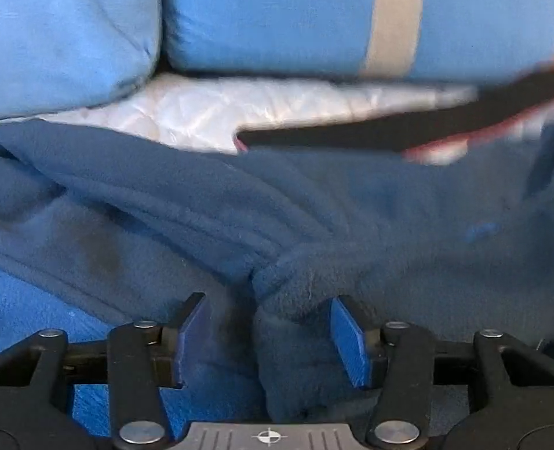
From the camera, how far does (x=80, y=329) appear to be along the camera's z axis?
0.146 metres

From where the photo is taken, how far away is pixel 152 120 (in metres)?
0.318

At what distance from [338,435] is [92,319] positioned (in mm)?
117

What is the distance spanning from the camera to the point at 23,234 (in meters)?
0.176

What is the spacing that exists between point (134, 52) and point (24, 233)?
0.188 meters

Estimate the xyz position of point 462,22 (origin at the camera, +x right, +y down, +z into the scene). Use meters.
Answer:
(0.167, -0.178, 0.330)

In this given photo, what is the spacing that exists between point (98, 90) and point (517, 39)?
0.385m

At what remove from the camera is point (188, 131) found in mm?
314

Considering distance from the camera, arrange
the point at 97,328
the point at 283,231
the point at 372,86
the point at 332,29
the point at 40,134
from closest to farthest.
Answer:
1. the point at 97,328
2. the point at 283,231
3. the point at 40,134
4. the point at 332,29
5. the point at 372,86

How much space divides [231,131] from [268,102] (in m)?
0.053

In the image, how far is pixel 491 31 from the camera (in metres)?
0.338

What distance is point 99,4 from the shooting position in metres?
0.272

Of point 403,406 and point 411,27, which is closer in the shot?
point 403,406

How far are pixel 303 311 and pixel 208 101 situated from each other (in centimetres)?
23.9

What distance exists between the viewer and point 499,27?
337 millimetres

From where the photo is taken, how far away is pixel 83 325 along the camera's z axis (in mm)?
147

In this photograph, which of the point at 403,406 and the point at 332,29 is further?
the point at 332,29

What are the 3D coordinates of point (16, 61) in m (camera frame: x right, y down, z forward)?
(-0.198, -0.123, 0.268)

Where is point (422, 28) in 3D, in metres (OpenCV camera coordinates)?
(0.126, -0.168, 0.329)

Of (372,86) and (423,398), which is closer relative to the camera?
(423,398)

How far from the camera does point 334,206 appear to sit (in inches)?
7.01

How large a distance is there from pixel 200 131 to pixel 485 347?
0.883 ft

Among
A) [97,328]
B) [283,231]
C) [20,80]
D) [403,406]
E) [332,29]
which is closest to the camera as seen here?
[403,406]
